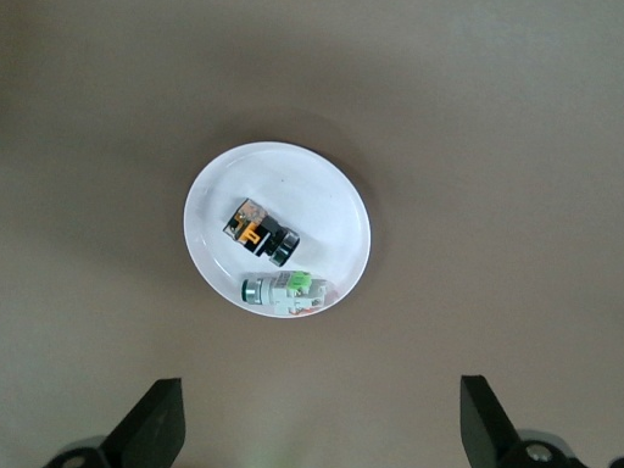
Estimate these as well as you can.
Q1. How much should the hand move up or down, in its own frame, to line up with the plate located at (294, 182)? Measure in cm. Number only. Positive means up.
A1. 5.6

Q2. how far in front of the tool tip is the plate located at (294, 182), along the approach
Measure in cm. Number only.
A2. 29.6

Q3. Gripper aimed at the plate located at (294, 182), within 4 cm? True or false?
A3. False

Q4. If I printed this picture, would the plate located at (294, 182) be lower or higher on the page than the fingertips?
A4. Higher

